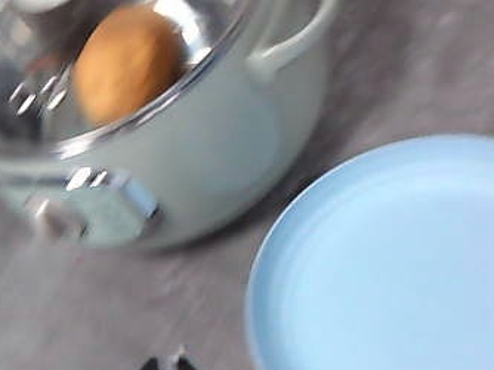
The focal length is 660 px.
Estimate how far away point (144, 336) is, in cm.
45.1
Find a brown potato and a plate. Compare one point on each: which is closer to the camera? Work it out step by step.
Brown potato: at (130, 56), depth: about 43.4 cm
Plate: at (440, 286), depth: about 37.4 cm
Depths: 37.4 < 43.4
Closer: plate
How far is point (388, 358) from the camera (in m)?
0.369
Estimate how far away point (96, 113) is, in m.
0.444
